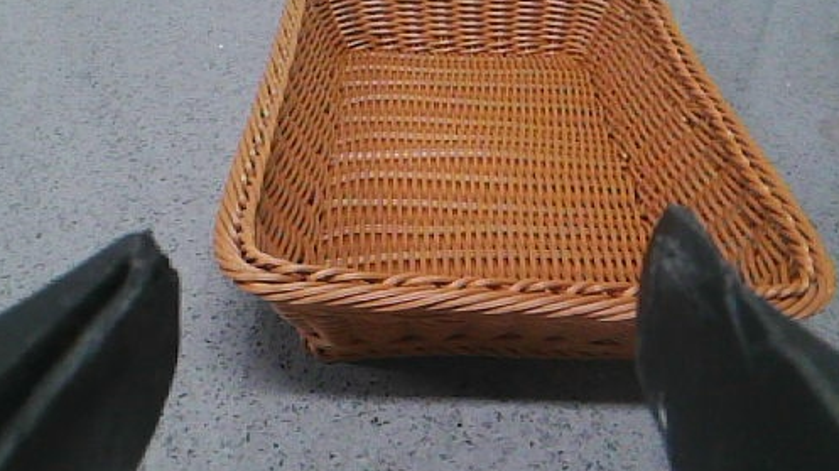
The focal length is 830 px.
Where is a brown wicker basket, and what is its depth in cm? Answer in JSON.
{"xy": [471, 139], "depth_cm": 49.3}
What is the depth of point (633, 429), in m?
0.332
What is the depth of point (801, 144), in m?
0.533
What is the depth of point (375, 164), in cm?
46.3
